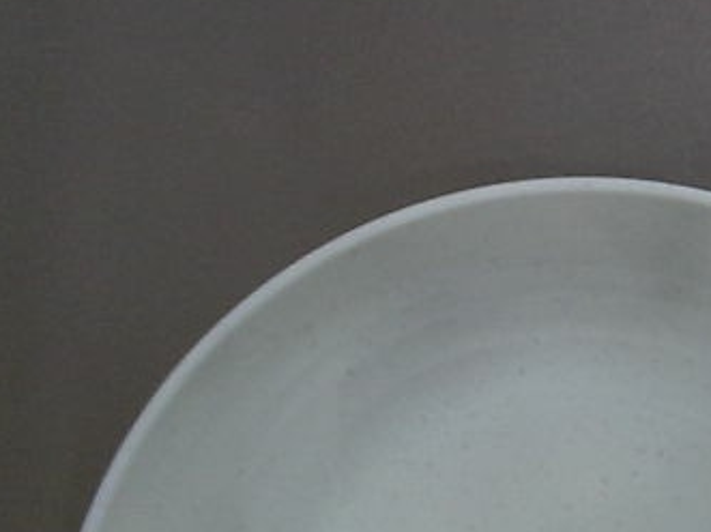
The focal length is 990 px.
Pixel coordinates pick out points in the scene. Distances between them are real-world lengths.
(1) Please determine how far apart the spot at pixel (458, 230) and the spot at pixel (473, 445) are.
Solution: distance from the spot at pixel (458, 230) to the spot at pixel (473, 445) is roughly 0.046 meters
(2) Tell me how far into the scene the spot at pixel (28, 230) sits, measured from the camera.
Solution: The range from the camera to the spot at pixel (28, 230) is 0.233 meters.
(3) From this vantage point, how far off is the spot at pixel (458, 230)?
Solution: The spot at pixel (458, 230) is at a depth of 0.194 meters.
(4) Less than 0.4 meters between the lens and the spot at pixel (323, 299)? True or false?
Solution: True.
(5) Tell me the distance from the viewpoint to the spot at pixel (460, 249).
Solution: The depth at the spot at pixel (460, 249) is 0.197 meters.
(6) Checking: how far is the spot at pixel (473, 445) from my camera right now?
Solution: From where the picture was taken, the spot at pixel (473, 445) is about 0.204 meters away.
